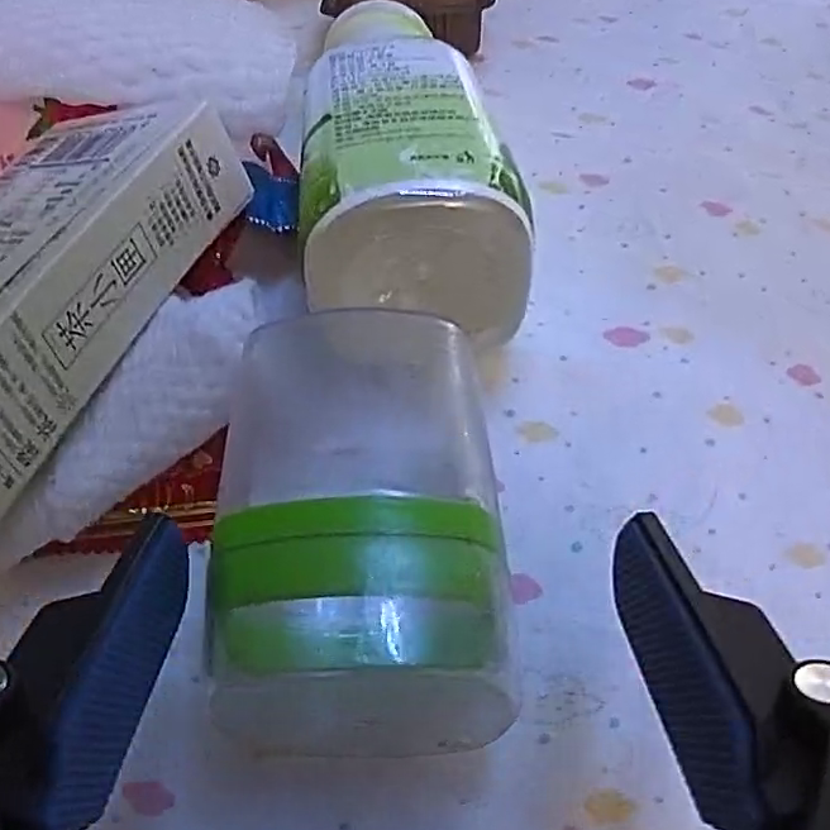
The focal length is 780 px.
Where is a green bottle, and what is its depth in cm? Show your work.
Position in the image: (405, 175)
Endpoints: (300, 166), (521, 178)
Apparent size = sqrt((521 - 300)^2 + (178 - 166)^2) = 221 px
Real size ≈ 4.7 cm
Distance = focal length * real size / apparent size = 780 * 4.7 / 221 = 16.6 cm
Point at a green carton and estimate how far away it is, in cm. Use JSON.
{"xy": [24, 329], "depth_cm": 13.3}
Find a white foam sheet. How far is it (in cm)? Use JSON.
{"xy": [76, 55], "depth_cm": 19.2}
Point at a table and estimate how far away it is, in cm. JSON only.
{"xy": [785, 263], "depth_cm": 21.2}
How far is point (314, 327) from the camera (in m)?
0.135
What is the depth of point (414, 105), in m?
0.177
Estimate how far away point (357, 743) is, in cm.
11.6
